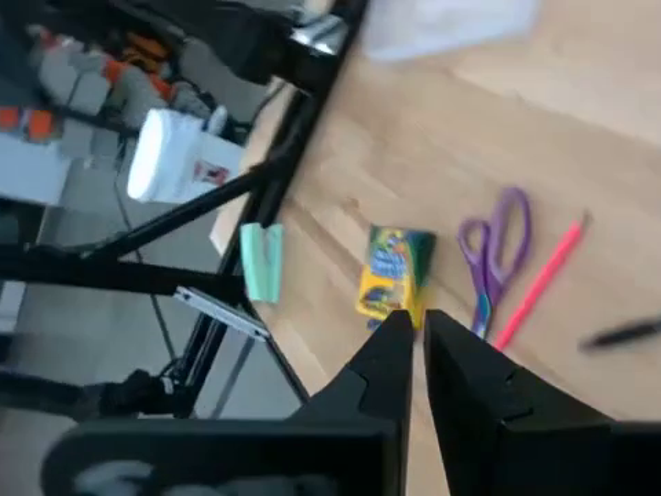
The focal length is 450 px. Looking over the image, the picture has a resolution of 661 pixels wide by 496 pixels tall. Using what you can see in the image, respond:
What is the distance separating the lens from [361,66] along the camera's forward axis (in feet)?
1.96

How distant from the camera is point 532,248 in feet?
1.21

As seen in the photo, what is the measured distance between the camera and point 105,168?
251.1 cm

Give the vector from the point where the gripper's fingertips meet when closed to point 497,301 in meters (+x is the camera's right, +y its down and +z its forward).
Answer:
(0.129, 0.028, 0.278)

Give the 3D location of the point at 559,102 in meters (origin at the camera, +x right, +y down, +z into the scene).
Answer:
(0.200, -0.127, 0.370)

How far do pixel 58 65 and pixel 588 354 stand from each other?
265.7 centimetres

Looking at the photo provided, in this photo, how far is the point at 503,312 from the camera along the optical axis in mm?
381

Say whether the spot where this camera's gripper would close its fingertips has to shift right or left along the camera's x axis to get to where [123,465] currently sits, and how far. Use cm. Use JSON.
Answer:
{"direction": "left", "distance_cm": 3.8}

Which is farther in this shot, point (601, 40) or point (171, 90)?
point (171, 90)

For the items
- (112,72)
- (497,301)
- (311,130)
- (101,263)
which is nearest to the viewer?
(497,301)

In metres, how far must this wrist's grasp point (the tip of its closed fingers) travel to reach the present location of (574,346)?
0.28

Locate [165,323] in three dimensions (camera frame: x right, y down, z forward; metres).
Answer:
(-1.078, 0.496, 3.041)

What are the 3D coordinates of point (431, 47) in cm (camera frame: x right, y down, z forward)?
(11.5, -22.7, 49.6)

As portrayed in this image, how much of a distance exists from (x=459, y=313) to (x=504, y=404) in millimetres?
373

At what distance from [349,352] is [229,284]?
27.7cm

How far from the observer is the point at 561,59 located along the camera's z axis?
375 mm

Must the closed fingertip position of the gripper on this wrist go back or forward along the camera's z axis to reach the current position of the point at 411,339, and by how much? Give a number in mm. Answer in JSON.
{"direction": "back", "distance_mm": 22}

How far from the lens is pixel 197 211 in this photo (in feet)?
2.09

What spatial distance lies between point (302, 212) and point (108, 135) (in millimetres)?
2149

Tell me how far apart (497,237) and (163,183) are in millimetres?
1959

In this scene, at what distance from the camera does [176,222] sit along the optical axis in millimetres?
629

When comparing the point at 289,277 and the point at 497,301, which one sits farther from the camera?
the point at 289,277

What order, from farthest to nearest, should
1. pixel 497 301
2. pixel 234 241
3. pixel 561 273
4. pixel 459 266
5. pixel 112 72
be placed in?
1. pixel 112 72
2. pixel 234 241
3. pixel 459 266
4. pixel 497 301
5. pixel 561 273

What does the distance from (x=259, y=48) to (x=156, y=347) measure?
9.240 feet

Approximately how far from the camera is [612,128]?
332 mm

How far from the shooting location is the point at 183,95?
2.95 m

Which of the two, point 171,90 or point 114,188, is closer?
point 171,90
